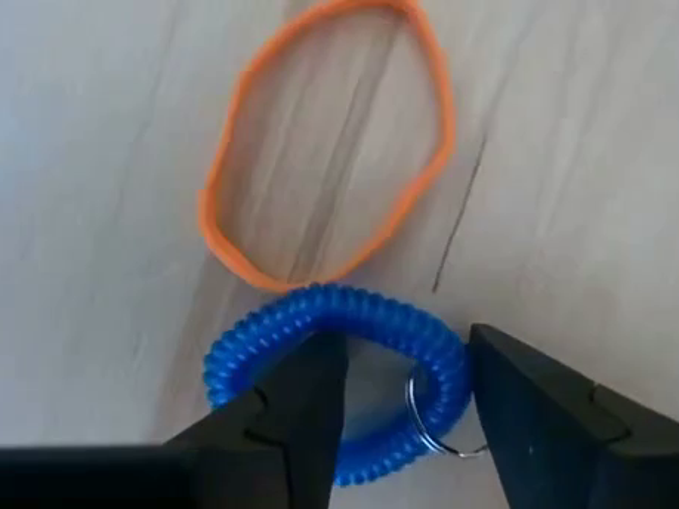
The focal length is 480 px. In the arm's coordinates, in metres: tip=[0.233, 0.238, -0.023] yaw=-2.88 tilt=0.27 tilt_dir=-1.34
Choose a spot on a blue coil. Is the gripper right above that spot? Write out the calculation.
Blue coil: pixel (321, 308)
Where the gripper would land: (414, 345)
Offset right in the picture ≈ -0.019 m
Offset up in the picture ≈ 0.011 m
Picture right, in the arm's axes = (cos(yaw), sin(yaw)) = (cos(-2.88), sin(-2.88)) = (-0.966, -0.259)
Picture up, in the arm's axes = (-sin(yaw), cos(yaw)) = (0.259, -0.966)
Move = offset right × picture right + offset up × picture up = -0.019 × (-0.966, -0.259) + 0.011 × (0.259, -0.966) = (0.021, -0.006) m
Goal = tip + move = (0.233, 0.238) + (0.021, -0.006) = (0.254, 0.232) m
Distance to move = √(0.021² + (-0.006)²) = 0.022 m
Lined up (within 0.02 m)? 0.022 ≥ 0.02, so no
